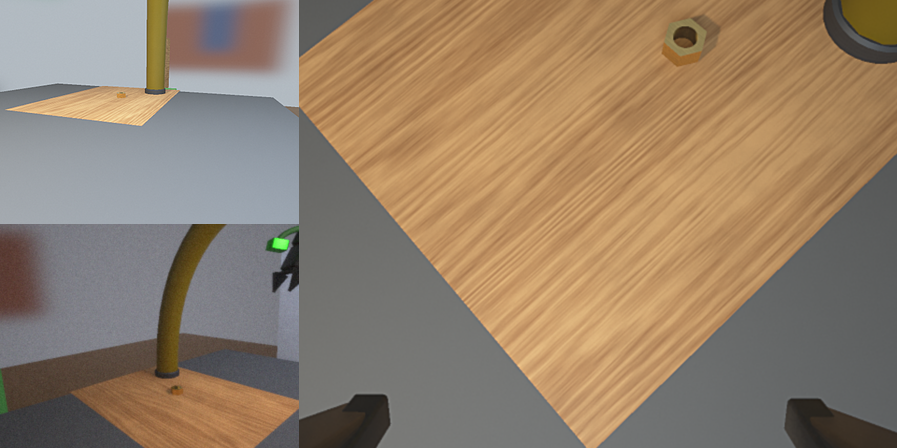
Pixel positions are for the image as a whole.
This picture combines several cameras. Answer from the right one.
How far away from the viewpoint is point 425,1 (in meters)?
0.432

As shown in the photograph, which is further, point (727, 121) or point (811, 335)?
point (727, 121)

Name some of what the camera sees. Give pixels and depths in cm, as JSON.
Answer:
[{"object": "nut", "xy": [686, 32], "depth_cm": 41.4}]

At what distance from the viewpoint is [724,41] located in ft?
1.379

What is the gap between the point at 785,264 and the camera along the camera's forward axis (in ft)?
1.240

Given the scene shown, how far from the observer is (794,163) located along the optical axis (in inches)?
15.58

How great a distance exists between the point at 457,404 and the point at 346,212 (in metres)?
0.181

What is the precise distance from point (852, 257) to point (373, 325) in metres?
0.376

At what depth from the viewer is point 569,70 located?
1.364 ft

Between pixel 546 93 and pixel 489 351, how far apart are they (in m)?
0.218

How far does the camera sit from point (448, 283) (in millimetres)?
376

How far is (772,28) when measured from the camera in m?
0.423

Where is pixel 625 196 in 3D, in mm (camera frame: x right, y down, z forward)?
(22, -23, 391)

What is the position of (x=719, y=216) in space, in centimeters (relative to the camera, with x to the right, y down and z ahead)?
(9.7, -0.6, 38.6)

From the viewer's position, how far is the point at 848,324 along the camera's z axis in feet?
1.207

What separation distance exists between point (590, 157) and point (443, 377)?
208 millimetres
